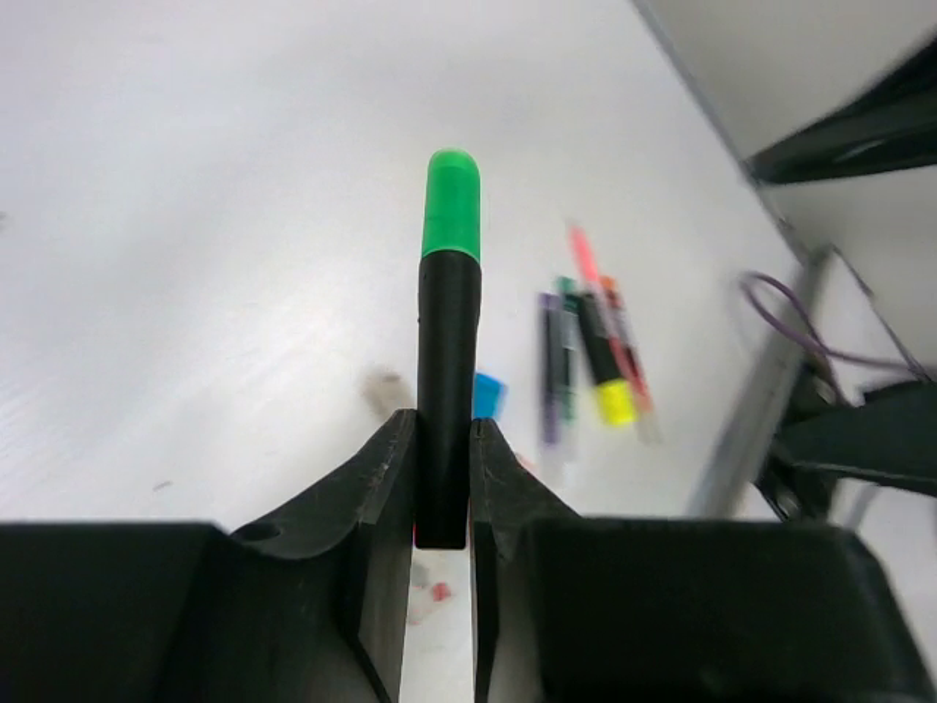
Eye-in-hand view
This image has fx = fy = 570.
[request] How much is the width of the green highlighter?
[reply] 13 mm
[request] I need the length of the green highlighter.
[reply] 103 mm
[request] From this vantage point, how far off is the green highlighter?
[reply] 141 mm
